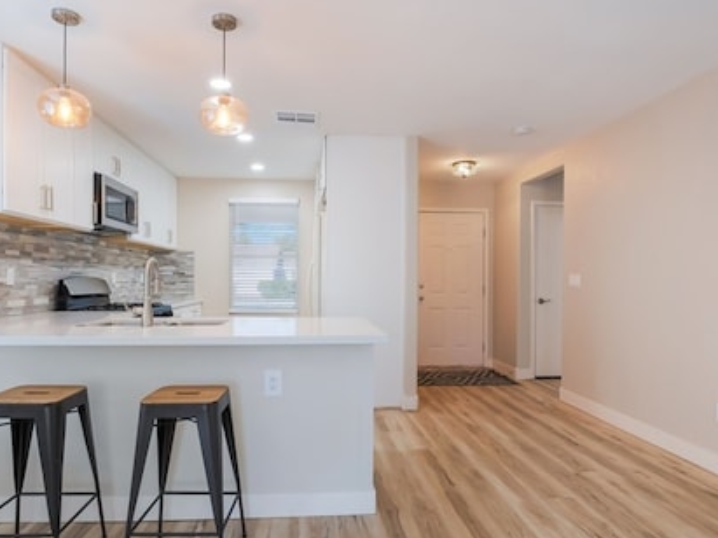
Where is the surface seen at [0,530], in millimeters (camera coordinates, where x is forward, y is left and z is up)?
(2037, 1635, -1192)

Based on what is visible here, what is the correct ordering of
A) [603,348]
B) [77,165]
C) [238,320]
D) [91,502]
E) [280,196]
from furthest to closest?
[280,196], [603,348], [77,165], [238,320], [91,502]

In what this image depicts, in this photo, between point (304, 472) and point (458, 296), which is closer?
point (304, 472)

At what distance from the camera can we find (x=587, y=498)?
2.46 metres

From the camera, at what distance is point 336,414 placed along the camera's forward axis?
2278 mm

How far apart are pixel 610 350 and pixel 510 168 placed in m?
2.43

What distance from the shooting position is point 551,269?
18.2 ft

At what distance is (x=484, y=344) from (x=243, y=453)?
14.8 feet

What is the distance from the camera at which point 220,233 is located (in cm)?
587

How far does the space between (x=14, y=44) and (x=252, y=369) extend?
2159 millimetres

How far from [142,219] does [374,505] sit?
141 inches

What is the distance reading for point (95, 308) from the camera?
371cm

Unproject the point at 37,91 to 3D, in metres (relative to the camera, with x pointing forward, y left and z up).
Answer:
(2.75, 1.91, 1.05)

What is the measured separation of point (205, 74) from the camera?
2.86 meters

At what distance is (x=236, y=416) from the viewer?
7.29 ft

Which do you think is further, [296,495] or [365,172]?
[365,172]

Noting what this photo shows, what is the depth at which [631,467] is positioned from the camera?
2889 mm

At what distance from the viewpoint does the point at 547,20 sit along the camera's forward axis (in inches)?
92.2

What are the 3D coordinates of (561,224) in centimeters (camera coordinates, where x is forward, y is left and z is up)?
(558, -234, 51)

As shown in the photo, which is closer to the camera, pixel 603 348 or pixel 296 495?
pixel 296 495

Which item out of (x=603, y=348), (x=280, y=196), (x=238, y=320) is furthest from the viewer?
(x=280, y=196)

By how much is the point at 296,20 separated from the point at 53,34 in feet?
4.15

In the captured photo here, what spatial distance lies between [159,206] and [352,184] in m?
2.29
